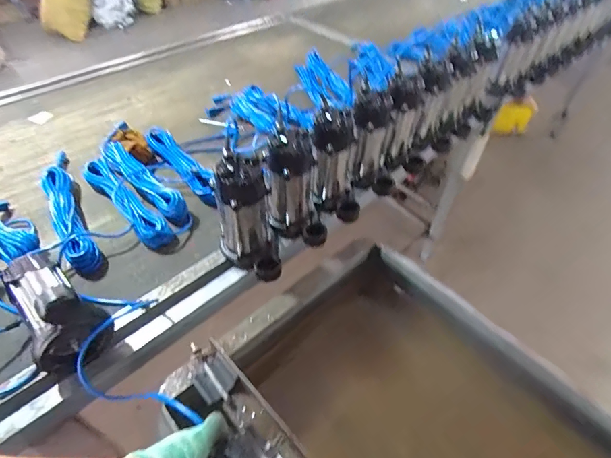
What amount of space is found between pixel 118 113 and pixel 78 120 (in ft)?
0.473

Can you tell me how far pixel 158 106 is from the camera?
1333mm

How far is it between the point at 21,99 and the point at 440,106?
1393mm

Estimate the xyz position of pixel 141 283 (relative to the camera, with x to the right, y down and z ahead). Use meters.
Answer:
(-0.350, 0.116, 0.823)

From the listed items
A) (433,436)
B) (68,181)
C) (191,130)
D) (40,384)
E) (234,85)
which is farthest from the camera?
(234,85)

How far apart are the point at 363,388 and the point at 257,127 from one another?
0.781 meters

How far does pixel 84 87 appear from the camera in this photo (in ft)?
4.558

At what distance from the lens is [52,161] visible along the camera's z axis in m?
1.082

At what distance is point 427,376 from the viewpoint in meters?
0.783

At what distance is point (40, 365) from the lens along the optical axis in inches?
26.32

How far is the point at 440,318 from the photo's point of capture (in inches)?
31.79

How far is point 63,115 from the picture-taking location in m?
1.295

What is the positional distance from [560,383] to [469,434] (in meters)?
0.189

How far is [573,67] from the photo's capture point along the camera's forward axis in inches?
88.99

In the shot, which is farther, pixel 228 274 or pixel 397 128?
pixel 397 128

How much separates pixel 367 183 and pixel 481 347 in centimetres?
47.6

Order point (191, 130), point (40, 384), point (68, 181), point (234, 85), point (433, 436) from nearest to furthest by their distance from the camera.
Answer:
point (40, 384), point (433, 436), point (68, 181), point (191, 130), point (234, 85)

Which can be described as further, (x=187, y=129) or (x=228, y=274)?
(x=187, y=129)

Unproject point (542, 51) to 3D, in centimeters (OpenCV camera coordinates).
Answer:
(91.4, -68.5, 148.6)

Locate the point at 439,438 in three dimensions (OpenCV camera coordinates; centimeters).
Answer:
(25.5, 40.0, 73.4)

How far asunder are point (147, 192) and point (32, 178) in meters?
0.339

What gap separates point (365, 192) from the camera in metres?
1.034
